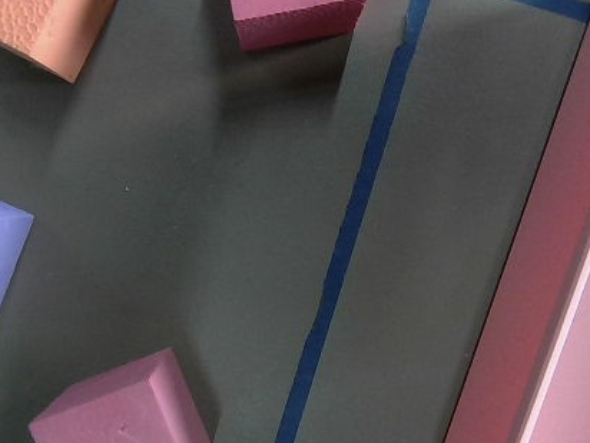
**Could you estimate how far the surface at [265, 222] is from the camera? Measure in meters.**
0.350m

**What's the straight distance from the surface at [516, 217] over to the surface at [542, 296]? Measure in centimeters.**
7.8cm

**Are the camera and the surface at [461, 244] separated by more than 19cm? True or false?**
true

